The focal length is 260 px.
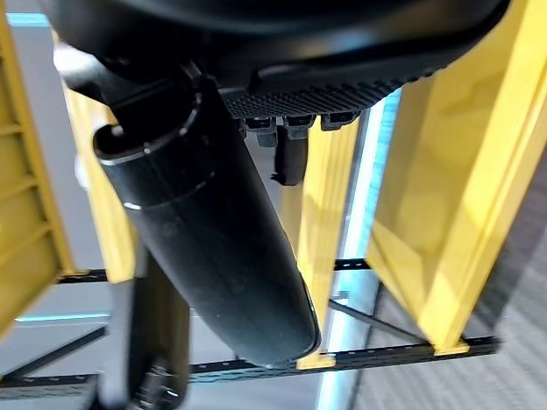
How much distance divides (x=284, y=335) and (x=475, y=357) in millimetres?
986

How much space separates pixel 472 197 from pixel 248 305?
2.216ft

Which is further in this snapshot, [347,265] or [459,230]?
[347,265]

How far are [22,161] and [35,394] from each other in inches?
23.74

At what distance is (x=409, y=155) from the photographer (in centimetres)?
79.9

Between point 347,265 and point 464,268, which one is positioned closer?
point 464,268

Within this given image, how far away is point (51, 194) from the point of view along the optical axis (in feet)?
2.69

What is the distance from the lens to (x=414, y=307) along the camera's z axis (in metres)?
0.77

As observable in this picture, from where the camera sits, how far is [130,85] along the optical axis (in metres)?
0.05

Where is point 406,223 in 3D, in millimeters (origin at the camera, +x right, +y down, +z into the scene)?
(403, 58, 807)

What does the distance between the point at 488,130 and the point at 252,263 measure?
0.67 metres

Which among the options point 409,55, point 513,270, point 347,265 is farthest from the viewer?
point 347,265

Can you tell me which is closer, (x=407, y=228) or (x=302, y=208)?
(x=302, y=208)

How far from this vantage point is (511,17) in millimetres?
496

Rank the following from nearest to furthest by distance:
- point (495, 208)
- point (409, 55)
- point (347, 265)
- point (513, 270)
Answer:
point (409, 55)
point (495, 208)
point (513, 270)
point (347, 265)

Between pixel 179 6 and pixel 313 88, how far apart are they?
33 mm

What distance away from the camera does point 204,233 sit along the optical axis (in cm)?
5.8

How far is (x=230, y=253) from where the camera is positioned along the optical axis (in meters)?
0.06

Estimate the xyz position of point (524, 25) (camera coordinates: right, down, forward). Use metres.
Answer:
(0.448, -0.320, 0.471)

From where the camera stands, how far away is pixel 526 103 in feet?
1.54

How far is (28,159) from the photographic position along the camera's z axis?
2.505 feet

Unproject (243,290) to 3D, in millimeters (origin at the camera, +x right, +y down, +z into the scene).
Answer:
(-8, 22, 68)

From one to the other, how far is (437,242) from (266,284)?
74.5 centimetres
